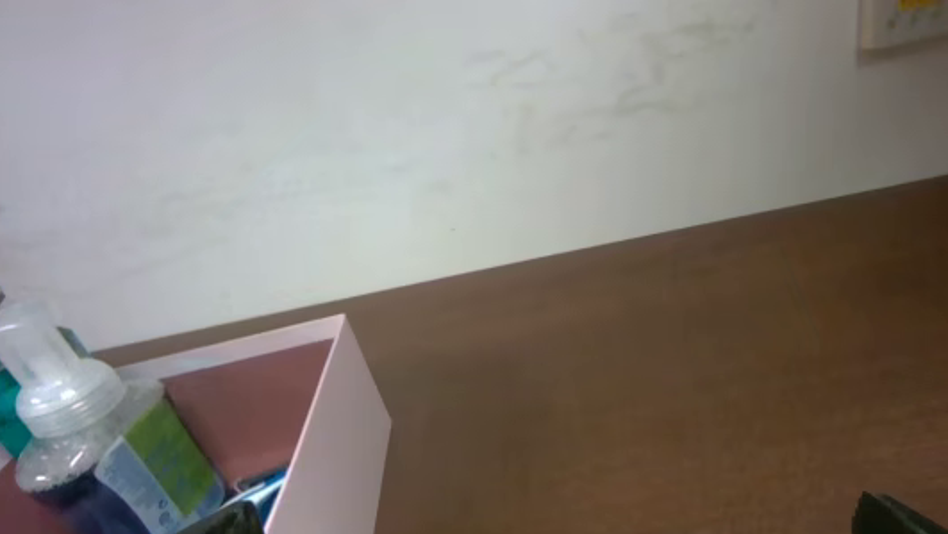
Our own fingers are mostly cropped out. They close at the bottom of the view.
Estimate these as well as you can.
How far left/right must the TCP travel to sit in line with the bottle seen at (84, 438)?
Approximately 22.9 centimeters to the left.
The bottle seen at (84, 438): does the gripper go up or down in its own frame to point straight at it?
Move down.
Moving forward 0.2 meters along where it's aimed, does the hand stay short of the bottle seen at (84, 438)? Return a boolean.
False
